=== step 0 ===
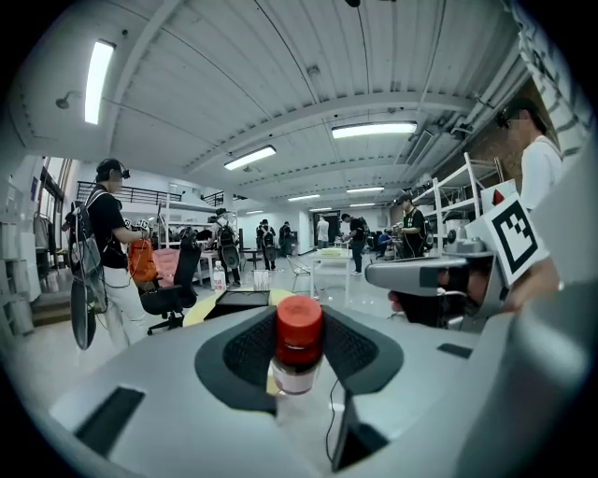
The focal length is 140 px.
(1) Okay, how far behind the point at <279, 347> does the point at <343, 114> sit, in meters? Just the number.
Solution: 1.58
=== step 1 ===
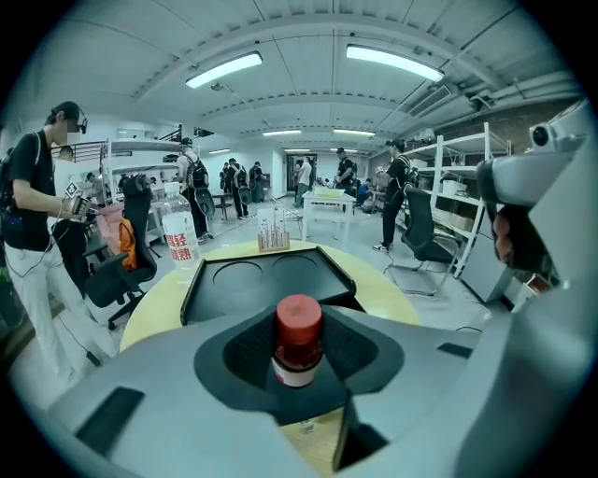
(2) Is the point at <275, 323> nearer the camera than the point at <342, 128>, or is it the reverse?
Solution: point at <275, 323>
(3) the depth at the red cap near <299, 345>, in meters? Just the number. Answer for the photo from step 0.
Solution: 0.08
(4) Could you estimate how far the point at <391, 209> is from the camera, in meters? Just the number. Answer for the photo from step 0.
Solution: 4.66
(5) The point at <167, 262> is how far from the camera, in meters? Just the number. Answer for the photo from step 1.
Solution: 1.50
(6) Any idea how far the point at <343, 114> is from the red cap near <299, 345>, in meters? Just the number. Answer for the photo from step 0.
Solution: 2.61
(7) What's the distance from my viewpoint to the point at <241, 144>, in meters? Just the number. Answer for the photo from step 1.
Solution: 4.44
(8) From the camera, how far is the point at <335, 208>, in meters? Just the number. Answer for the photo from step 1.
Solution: 1.92
